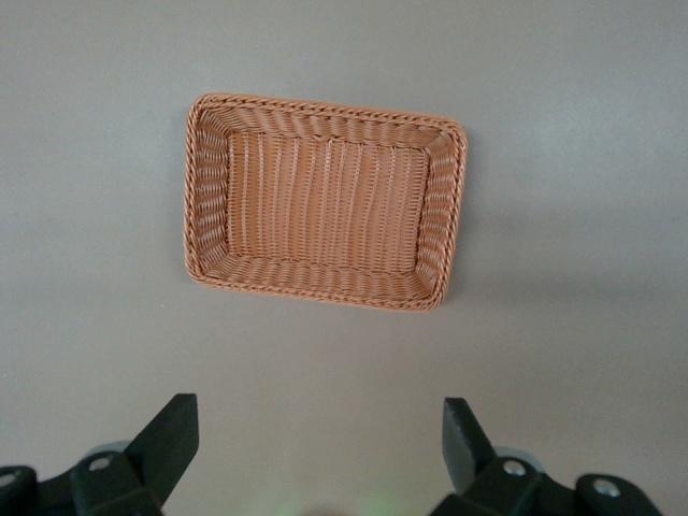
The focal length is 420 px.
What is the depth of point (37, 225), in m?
0.610
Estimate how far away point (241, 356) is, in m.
0.638
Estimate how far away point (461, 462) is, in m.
0.124
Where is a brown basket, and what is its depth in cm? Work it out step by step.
Position in the image: (318, 201)
Edge pixels: (185, 187), (458, 217)
Apparent size = sqrt((458 - 185)^2 + (217 - 187)^2) = 275 px
Physical size ≈ 34.6 cm
Distance = focal length * physical size / apparent size = 420 * 34.6 / 275 = 52.8 cm
